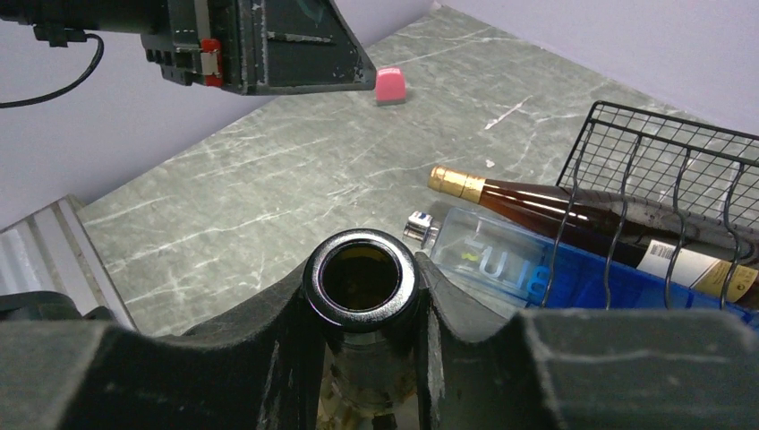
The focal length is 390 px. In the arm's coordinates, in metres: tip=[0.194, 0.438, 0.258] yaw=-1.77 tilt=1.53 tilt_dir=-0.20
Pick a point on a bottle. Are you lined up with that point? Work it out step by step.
Bottle: at (531, 203)
Spot straight below the gripper: (397, 403)
Offset right in the picture ≈ 0.141 m
Offset up in the picture ≈ 0.171 m
Picture right, in the arm's axes = (cos(yaw), sin(yaw)) = (cos(-1.77), sin(-1.77)) = (-0.198, -0.980)
Picture up, in the arm's axes = (-sin(yaw), cos(yaw)) = (0.980, -0.198)
Move = offset right × picture right + offset up × picture up = 0.141 × (-0.198, -0.980) + 0.171 × (0.980, -0.198) = (0.140, -0.172) m
Goal = tip + move = (0.194, 0.438) + (0.140, -0.172) = (0.334, 0.266) m
Distance to move = √(0.140² + (-0.172)²) = 0.222 m
Lined up (within 0.02 m)? 0.222 ≥ 0.02, so no
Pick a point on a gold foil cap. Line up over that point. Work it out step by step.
Gold foil cap: at (454, 183)
Spot straight below the gripper: (397, 403)
Offset right in the picture ≈ 0.067 m
Offset up in the picture ≈ 0.208 m
Picture right, in the arm's axes = (cos(yaw), sin(yaw)) = (cos(-1.77), sin(-1.77)) = (-0.198, -0.980)
Picture up, in the arm's axes = (-sin(yaw), cos(yaw)) = (0.980, -0.198)
Move = offset right × picture right + offset up × picture up = 0.067 × (-0.198, -0.980) + 0.208 × (0.980, -0.198) = (0.191, -0.107) m
Goal = tip + move = (0.194, 0.438) + (0.191, -0.107) = (0.385, 0.331) m
Distance to move = √(0.191² + (-0.107)²) = 0.219 m
Lined up to begin with (within 0.02 m)? 0.219 ≥ 0.02, so no
